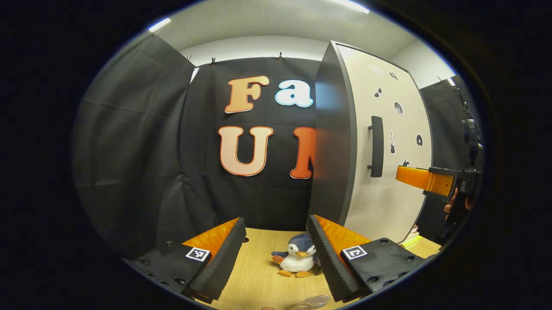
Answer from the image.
Looking through the camera, the small plush penguin at (297, 260) is about 34.5 cm away.
The photo places the cabinet at (332, 142) at a depth of 40.4 cm.
The z-distance from the camera to pixel (167, 198) is 54.1 cm.
